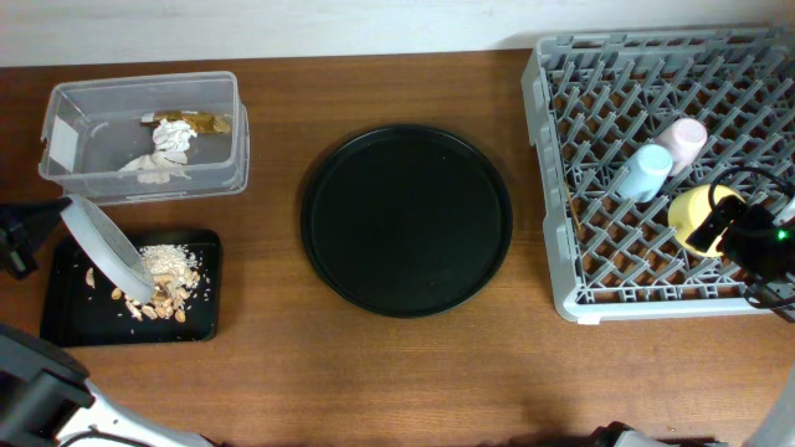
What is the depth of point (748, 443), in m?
0.419
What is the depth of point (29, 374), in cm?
49.0
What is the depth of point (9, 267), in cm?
67.5
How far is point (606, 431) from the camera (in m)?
0.709
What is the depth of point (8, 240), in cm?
66.5
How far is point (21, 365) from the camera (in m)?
0.484
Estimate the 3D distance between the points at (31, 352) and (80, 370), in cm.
5.1
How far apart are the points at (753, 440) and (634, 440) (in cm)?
24.7
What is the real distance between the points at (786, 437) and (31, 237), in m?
0.773
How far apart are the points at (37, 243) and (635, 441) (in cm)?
74.0
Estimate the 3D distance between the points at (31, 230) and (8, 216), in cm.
2.9
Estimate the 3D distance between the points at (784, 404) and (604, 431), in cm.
31.9
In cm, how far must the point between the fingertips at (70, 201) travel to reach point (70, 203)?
1.0
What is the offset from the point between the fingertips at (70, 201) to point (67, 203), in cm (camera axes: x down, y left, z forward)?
0.2, -0.3, -1.1
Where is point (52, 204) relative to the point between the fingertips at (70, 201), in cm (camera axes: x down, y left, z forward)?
0.4, 1.5, -1.3
